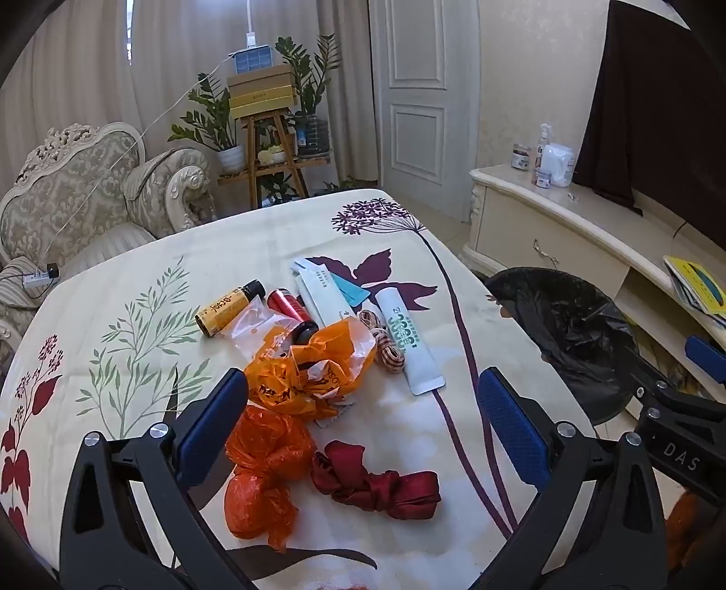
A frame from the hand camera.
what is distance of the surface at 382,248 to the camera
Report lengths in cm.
31.3 centimetres
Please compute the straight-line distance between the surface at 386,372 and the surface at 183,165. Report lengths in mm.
1137 millimetres
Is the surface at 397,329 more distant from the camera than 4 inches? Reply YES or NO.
YES
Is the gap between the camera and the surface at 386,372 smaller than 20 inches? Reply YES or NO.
YES
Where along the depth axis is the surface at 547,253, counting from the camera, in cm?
79.6 centimetres
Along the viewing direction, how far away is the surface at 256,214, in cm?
41.5 centimetres
